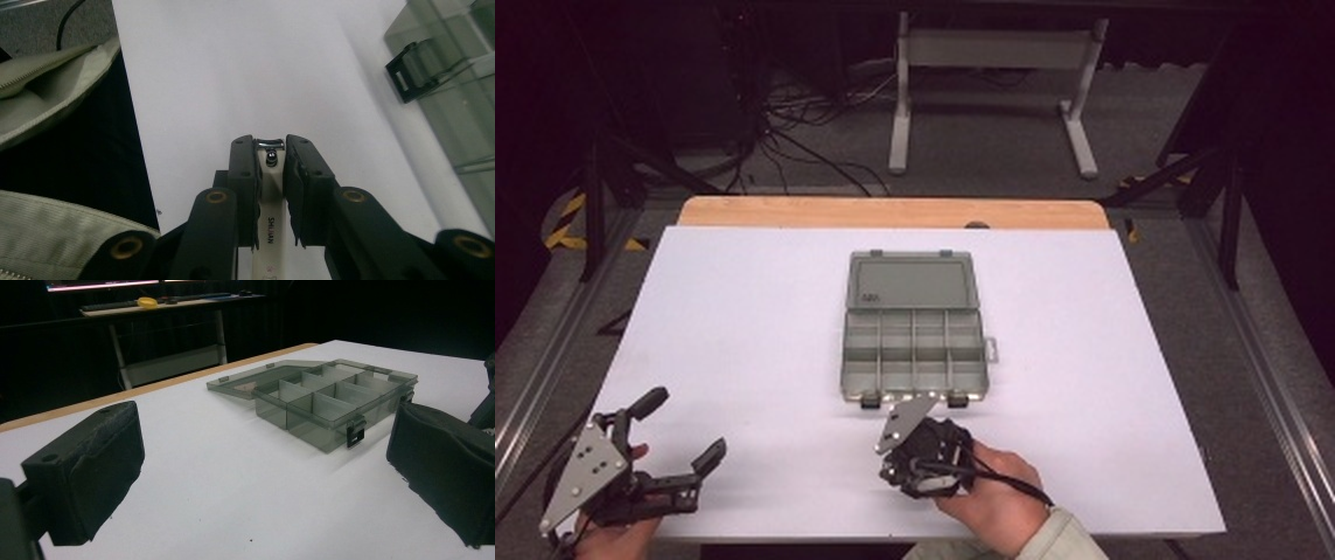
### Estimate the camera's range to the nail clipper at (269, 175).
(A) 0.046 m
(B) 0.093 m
(B)

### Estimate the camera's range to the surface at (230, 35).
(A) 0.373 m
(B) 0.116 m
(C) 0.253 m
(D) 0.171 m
(D)

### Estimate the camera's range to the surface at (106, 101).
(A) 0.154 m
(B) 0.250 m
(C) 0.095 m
(B)

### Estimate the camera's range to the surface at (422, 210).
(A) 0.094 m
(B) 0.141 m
(B)

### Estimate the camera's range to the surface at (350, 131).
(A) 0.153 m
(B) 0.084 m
(A)

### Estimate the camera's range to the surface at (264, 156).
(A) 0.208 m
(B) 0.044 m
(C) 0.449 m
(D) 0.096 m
(D)

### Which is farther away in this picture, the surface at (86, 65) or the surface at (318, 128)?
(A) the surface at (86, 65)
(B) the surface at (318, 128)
(A)

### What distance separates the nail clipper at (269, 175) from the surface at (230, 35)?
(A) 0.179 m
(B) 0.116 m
(B)

